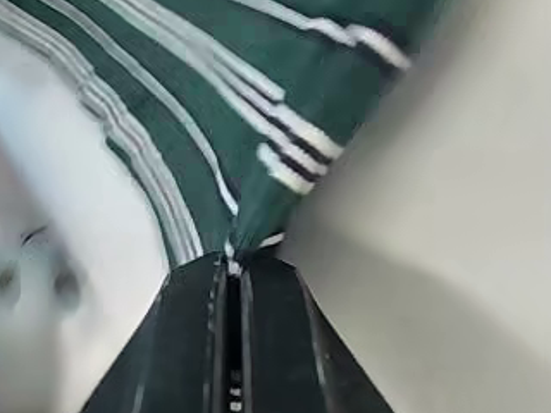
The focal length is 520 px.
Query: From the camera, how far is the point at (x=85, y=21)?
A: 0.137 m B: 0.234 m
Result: B: 0.234 m
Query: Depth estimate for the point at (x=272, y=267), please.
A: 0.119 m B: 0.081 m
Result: B: 0.081 m
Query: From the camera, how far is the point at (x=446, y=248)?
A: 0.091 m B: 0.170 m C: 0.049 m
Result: A: 0.091 m
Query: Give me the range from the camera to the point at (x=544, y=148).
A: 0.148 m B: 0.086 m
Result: B: 0.086 m
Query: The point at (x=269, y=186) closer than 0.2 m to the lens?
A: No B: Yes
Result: B: Yes
